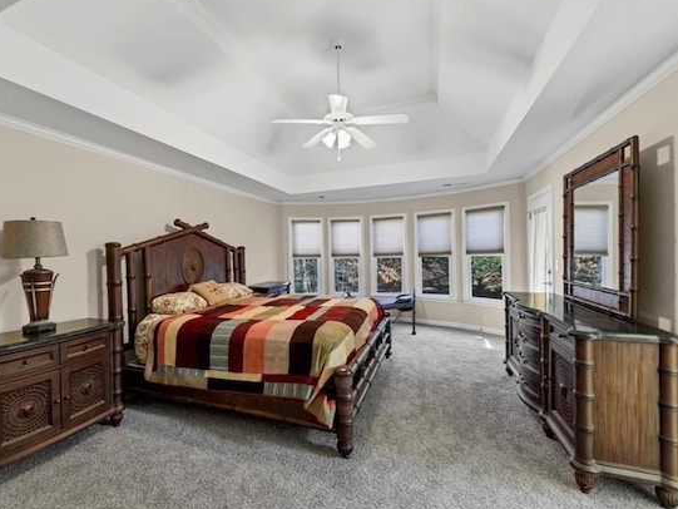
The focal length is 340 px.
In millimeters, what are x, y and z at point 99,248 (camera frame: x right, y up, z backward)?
(-2409, 57, -3233)

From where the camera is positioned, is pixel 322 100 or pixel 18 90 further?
pixel 322 100

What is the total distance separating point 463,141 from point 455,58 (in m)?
1.84

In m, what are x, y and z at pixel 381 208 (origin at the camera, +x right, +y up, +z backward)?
(0.81, 0.90, -6.71)

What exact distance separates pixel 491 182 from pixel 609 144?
2652 mm

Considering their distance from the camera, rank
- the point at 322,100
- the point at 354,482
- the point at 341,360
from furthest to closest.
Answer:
the point at 322,100 → the point at 341,360 → the point at 354,482

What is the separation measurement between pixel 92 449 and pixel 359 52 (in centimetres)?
409

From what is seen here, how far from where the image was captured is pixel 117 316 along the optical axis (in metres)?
3.13

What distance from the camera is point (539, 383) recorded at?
281cm

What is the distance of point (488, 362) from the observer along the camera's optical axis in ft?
14.1

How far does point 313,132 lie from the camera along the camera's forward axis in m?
5.00

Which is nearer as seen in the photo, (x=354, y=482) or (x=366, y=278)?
(x=354, y=482)

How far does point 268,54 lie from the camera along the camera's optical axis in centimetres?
328

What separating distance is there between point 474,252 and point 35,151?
19.6 feet

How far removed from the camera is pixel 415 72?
12.3ft

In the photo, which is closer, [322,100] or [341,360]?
[341,360]

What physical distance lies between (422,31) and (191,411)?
4.01m

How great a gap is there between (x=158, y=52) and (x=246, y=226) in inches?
127

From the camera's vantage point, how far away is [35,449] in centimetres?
216

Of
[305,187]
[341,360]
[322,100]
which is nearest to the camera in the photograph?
[341,360]

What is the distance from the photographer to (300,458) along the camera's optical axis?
7.73 ft

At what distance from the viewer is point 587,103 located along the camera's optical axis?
9.26 ft

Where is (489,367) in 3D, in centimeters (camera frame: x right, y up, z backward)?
(175, -133, -413)
